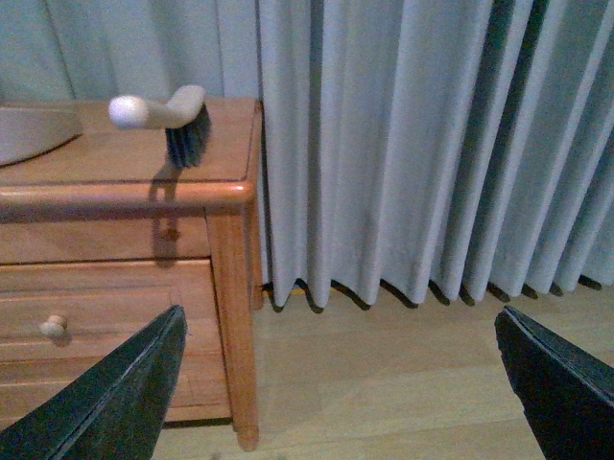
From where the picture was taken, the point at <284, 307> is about 100 centimeters away.
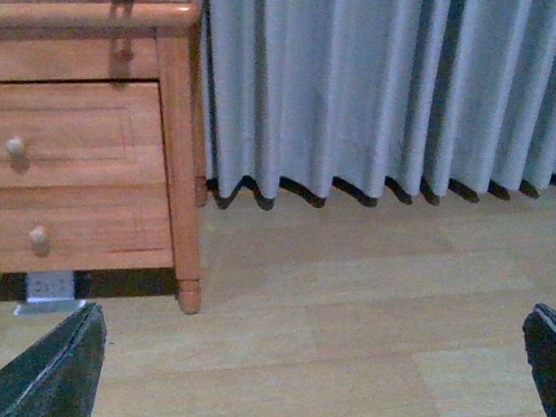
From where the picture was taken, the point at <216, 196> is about 123 centimeters away.
